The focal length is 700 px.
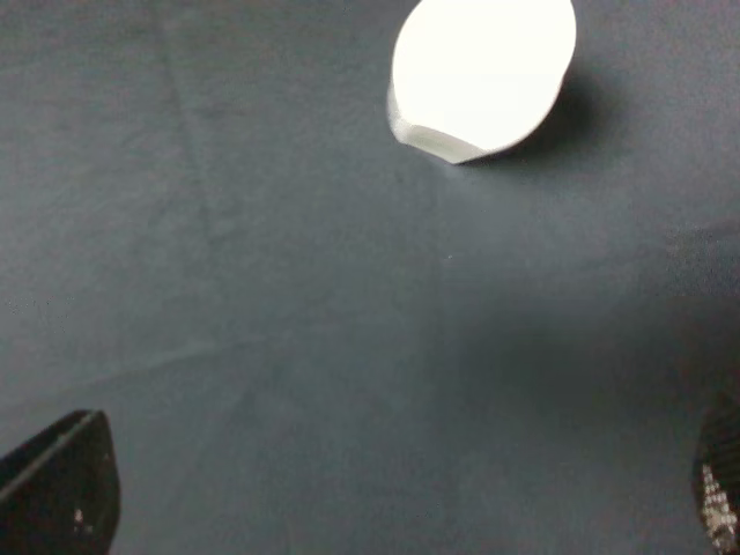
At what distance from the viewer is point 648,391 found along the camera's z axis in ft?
1.197

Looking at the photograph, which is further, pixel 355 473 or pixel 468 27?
pixel 355 473

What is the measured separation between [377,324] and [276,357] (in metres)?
0.054

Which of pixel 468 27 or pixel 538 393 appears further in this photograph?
pixel 538 393

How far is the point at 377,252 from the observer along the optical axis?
35.2 cm

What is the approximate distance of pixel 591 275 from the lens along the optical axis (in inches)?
14.02

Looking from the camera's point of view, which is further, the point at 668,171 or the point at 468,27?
the point at 668,171

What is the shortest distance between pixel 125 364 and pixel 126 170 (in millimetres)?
96

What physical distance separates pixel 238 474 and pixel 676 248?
0.823 ft

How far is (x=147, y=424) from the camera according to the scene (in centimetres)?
35.8

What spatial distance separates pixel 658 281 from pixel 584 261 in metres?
0.039

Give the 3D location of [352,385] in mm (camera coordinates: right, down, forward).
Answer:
(-13, 53, 360)

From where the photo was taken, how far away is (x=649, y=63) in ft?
1.132

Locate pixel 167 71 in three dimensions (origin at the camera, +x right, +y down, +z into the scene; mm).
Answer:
(-101, -101, 339)

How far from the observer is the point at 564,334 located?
360mm

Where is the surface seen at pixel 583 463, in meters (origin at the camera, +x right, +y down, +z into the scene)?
(0.108, 0.095, 0.369)

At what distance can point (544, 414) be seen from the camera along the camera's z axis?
36.5 cm

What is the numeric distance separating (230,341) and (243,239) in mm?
52

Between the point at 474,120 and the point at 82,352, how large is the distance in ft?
0.740

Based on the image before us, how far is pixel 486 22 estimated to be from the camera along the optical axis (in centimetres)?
25.0

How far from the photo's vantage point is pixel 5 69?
1.106 feet
